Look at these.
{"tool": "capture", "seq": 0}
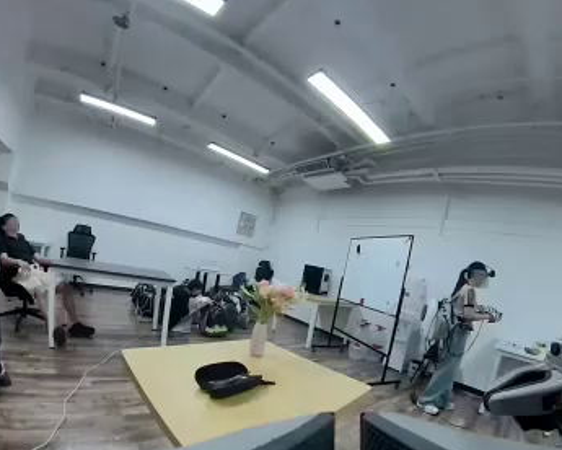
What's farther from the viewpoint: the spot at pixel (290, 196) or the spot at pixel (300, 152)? The spot at pixel (290, 196)
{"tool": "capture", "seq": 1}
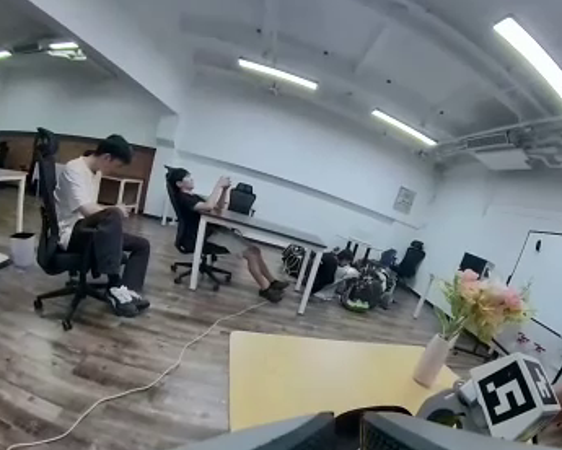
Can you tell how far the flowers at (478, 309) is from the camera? 1.1 ft
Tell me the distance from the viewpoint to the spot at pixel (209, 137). 17.6 ft
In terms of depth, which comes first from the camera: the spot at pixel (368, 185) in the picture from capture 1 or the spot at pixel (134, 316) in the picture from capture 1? The spot at pixel (134, 316) in the picture from capture 1
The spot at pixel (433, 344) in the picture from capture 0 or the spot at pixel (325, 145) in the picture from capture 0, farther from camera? The spot at pixel (325, 145) in the picture from capture 0
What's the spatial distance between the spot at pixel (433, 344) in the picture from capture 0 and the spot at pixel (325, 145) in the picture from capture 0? 13.4 ft
